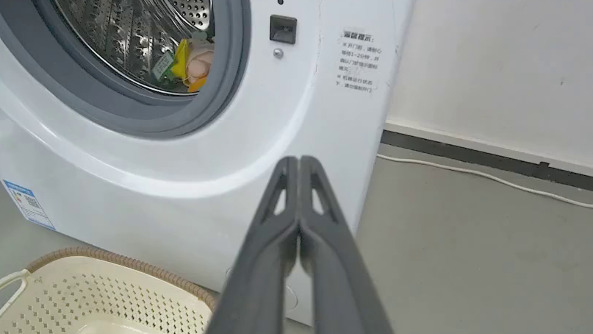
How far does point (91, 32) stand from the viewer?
50.7 cm

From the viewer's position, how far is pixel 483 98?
30.97 inches

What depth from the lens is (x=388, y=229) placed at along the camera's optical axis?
2.441 feet

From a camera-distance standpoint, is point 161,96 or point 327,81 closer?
point 327,81

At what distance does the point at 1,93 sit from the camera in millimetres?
465

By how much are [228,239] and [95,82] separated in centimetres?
27.7

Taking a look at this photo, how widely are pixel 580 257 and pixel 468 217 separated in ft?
0.702

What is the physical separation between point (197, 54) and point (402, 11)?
43.3 cm

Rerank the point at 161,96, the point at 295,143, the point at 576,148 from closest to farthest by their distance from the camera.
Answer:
the point at 295,143 → the point at 161,96 → the point at 576,148

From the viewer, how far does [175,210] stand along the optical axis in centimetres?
47.9

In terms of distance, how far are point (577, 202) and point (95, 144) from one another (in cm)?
96.0

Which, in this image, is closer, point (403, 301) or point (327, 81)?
point (327, 81)

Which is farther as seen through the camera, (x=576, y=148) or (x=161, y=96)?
(x=576, y=148)

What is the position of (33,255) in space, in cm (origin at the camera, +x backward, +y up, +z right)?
(-65.8, -16.5, -49.0)

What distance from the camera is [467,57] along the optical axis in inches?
29.39

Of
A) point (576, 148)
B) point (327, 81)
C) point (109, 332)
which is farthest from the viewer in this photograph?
point (576, 148)

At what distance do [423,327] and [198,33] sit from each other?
2.102ft

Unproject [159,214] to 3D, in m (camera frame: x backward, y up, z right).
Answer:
(-0.498, -0.065, -0.190)

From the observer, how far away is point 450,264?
691 mm

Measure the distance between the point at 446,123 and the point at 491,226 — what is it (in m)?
0.251

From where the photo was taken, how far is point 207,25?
25.55 inches

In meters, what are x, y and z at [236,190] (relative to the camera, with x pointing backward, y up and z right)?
(-0.409, -0.025, -0.069)

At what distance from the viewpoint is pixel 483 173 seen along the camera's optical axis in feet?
2.810
